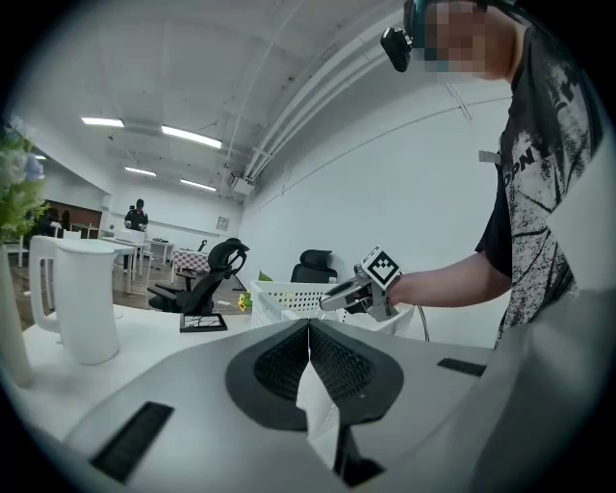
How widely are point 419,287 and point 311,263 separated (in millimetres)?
1028

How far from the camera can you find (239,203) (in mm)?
5687

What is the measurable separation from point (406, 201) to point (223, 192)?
5891 mm

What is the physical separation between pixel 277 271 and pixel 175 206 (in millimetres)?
5452

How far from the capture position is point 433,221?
669 mm

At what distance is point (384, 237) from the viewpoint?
36.12 inches

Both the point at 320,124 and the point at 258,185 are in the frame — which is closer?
the point at 320,124

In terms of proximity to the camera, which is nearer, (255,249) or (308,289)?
(308,289)

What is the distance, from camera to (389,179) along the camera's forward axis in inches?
36.34

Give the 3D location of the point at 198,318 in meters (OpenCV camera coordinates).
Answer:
(-0.393, 0.254, 0.422)

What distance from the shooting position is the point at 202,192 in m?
4.83

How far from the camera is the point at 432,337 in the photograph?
0.56 m

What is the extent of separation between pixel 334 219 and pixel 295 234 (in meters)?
0.67

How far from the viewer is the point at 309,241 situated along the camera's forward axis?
5.264 feet

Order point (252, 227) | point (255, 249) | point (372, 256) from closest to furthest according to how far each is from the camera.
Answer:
point (372, 256), point (255, 249), point (252, 227)

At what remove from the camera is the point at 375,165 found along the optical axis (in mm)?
1028

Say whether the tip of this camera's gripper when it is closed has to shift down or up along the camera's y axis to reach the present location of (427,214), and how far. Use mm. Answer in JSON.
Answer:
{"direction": "up", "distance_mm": 251}

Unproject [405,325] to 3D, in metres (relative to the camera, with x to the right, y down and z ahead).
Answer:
(0.220, 0.176, 0.268)

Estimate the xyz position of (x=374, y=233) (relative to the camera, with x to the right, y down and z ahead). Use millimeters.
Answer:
(478, -103, 980)

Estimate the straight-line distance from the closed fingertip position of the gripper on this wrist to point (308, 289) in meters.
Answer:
0.31

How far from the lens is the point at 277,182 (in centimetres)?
279.8

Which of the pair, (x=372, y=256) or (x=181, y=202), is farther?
(x=181, y=202)

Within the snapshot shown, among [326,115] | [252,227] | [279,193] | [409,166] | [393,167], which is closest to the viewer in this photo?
[409,166]

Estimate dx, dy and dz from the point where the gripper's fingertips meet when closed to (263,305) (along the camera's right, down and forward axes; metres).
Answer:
(-0.086, 0.047, 0.128)

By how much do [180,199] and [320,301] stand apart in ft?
21.97

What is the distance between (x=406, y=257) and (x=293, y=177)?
2079 mm

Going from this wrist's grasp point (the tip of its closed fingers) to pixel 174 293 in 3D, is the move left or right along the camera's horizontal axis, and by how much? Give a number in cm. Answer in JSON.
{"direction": "left", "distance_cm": 111.6}
